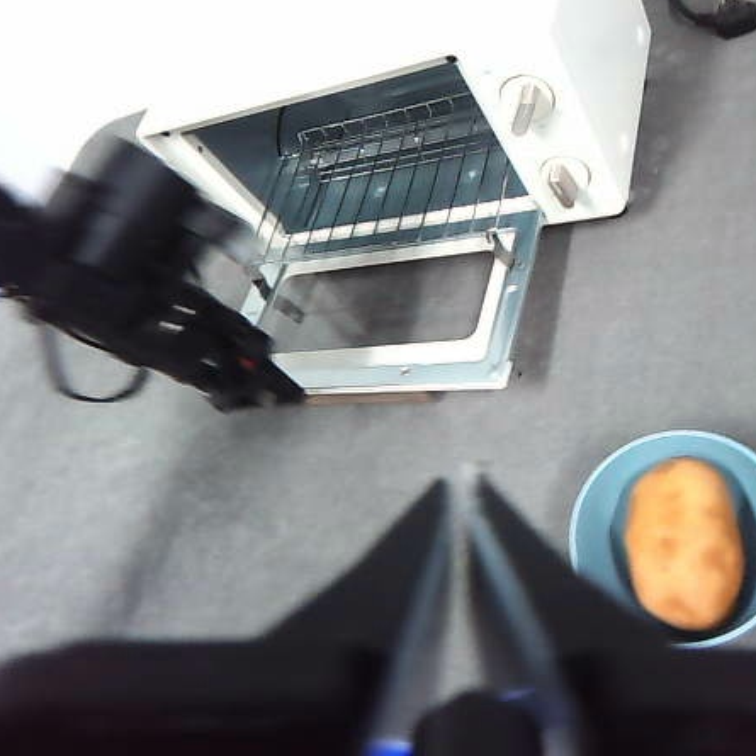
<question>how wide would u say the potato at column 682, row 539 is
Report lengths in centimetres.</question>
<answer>roughly 6.2 centimetres</answer>
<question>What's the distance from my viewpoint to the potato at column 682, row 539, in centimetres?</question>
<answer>roughly 41.4 centimetres</answer>
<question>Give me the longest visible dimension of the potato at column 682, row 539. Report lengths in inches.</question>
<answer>roughly 3.6 inches</answer>
